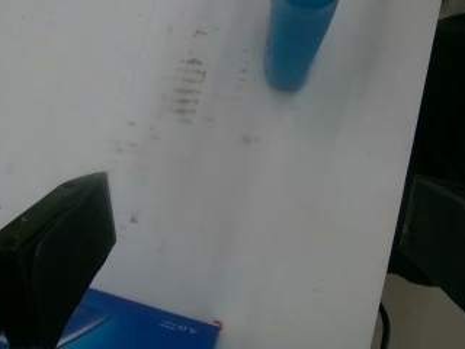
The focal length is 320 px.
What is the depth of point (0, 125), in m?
0.35
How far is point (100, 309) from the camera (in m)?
0.28
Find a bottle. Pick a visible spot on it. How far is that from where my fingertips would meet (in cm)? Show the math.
Where the fingertips would meet: pixel (252, 195), depth ≈ 11.4 cm
Bottle: pixel (301, 18), depth ≈ 20.0 cm
Forward = object depth - fingertip depth = 20.0 - 11.4 = 8.6 cm
Right of the fingertips ≈ 3.9 cm
Down from the fingertips ≈ -10.7 cm
Distance = sqrt(forward^2 + right^2 + down^2) = sqrt(8.6^2 + 3.9^2 + (-10.7)^2) = 14.3 cm
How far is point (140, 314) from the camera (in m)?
0.29
